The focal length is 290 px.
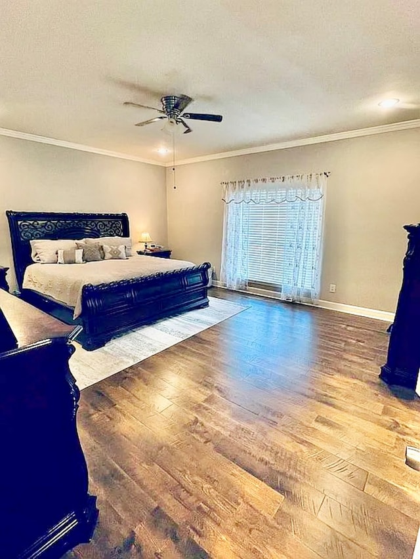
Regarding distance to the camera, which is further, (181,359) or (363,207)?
(363,207)

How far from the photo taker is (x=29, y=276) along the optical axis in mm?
4207

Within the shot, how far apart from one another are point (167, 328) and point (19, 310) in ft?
8.10

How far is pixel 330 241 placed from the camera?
4.59 metres

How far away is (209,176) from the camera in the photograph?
587 cm

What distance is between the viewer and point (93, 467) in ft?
5.69

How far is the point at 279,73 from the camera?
2.51 meters

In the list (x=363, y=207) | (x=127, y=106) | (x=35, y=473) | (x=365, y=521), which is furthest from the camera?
(x=363, y=207)

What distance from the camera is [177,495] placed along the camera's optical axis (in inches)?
62.1

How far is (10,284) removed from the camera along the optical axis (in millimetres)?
4562

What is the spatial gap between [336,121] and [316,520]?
4123 mm

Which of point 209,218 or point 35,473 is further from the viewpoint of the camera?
point 209,218

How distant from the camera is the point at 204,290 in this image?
15.5ft

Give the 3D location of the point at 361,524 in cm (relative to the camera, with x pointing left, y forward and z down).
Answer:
(-74, 142, 120)

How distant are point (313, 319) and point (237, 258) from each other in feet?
6.34

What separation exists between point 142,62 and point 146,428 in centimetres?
283

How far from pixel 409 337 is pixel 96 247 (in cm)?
444

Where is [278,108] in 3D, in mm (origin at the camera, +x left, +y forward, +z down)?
(-784, 3316, -1956)

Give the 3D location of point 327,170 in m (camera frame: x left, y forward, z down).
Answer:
(-1.81, 4.46, -1.68)

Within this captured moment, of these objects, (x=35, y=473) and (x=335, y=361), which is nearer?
(x=35, y=473)

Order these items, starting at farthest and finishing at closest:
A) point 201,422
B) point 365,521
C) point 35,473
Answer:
point 201,422 → point 365,521 → point 35,473

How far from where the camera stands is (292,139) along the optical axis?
180 inches

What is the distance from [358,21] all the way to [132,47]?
5.09 ft
